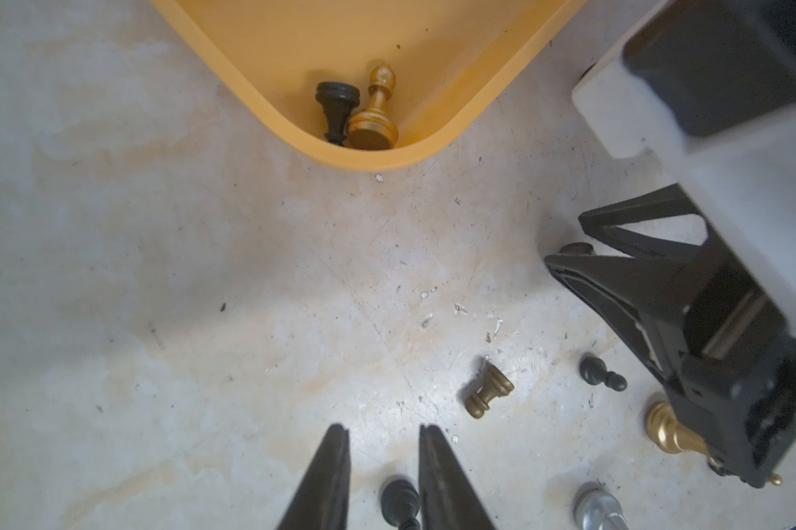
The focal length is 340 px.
1. Pick right or left: where are the gripper jaws relative to the black pawn at (337, 106) in the photo?
A: left
B: right
B
2. How do I get the black pawn at (337, 106) to the location of the gold pawn at (374, 117)? Answer in camera directions: left/right, up/down, forward/back. (in cm)
right 1.7cm, down 0.6cm, back 0.4cm
